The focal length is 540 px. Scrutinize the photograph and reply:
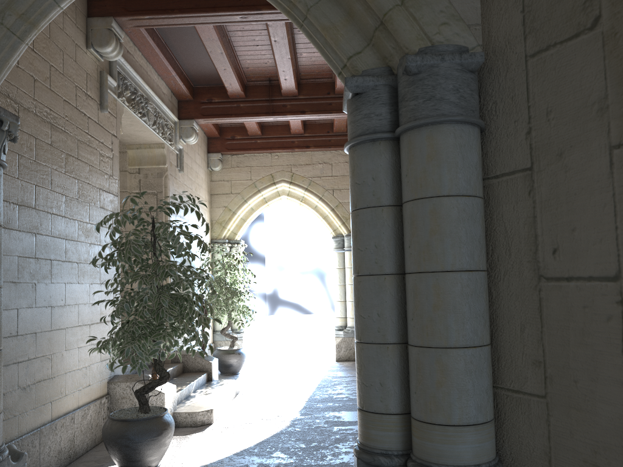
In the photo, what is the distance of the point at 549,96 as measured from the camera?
61.5 inches

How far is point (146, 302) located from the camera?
2.97 m

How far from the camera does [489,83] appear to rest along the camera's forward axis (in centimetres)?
177

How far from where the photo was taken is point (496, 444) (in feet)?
5.73

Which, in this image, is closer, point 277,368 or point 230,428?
point 230,428

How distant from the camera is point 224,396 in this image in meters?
4.63

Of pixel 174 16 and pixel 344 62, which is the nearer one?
pixel 344 62

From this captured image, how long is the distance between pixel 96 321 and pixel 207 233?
117 cm

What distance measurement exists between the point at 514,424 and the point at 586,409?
0.27 metres

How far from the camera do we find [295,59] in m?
5.42

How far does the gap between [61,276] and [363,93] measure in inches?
90.4

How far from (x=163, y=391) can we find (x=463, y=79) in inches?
121

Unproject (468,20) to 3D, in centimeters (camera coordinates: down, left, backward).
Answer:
(-76, -50, -171)

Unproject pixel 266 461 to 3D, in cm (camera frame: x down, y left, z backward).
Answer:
(120, 27, -320)

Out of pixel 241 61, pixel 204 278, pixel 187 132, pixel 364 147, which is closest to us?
pixel 364 147

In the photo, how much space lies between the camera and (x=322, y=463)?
3133 mm

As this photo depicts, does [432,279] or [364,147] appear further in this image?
[364,147]

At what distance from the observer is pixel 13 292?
276 centimetres

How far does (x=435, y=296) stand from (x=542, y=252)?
0.34m

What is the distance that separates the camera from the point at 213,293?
315cm

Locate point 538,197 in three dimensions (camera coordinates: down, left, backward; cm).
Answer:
(-18, -67, -160)

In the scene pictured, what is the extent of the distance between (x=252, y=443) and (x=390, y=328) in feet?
7.01

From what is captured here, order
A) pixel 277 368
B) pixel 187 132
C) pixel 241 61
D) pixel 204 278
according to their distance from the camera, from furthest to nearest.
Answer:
pixel 277 368 → pixel 187 132 → pixel 241 61 → pixel 204 278
